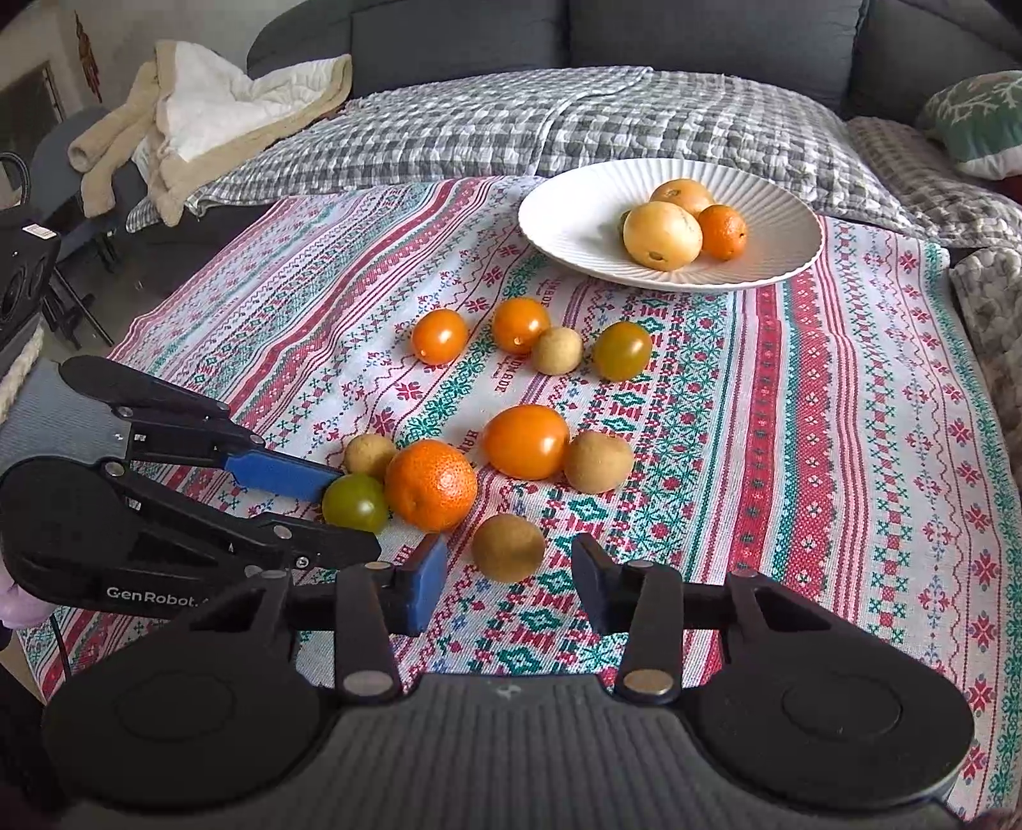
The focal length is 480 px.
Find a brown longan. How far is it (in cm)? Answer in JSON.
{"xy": [507, 547], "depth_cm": 16.7}
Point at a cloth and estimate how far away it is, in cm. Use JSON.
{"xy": [830, 415], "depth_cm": 20.0}
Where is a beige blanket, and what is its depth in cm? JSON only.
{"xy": [191, 108], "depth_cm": 86.0}
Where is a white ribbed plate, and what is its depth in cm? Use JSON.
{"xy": [563, 216], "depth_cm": 31.8}
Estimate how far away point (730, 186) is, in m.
0.314
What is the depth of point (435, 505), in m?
0.182
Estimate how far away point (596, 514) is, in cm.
19.2
